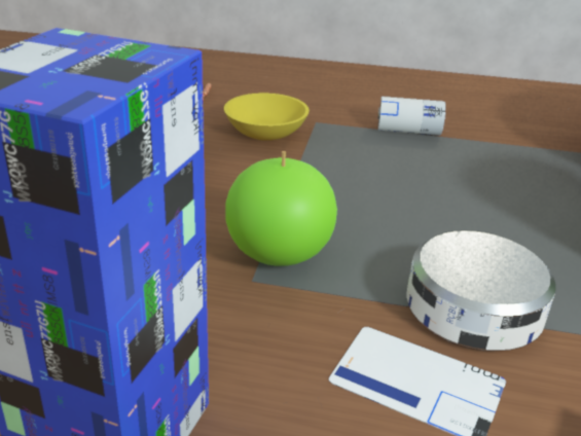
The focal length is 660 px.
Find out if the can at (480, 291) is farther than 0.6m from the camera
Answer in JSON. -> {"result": false}
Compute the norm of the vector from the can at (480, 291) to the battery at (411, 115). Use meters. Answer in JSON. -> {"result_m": 0.290}
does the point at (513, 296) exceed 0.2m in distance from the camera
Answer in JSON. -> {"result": true}
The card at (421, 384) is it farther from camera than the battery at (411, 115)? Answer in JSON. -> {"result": false}
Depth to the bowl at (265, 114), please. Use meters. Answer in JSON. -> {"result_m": 0.671}
